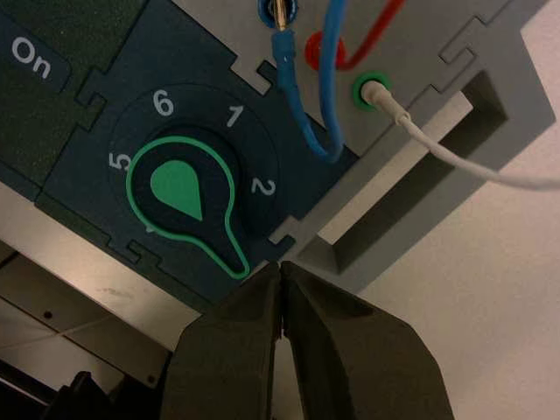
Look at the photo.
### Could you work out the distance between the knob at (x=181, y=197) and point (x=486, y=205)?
Just about 21.1 cm.

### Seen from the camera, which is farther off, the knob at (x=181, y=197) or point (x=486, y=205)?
Point (x=486, y=205) is the more distant one.

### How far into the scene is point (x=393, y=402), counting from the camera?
The depth is 7.1 cm.

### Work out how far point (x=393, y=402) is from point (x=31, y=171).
They're about 16.8 cm apart.

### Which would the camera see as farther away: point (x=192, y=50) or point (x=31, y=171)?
Point (x=31, y=171), I'd say.

